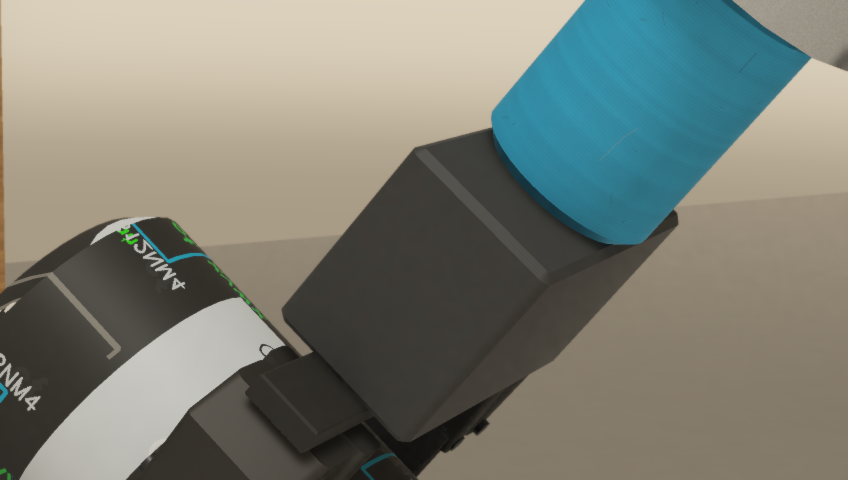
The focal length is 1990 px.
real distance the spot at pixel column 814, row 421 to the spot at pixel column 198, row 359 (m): 3.2
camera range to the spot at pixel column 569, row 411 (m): 3.5
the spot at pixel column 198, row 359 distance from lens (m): 0.4
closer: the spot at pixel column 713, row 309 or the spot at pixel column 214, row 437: spot at pixel column 214, row 437
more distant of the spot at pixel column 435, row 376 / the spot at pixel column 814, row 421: spot at pixel column 814, row 421
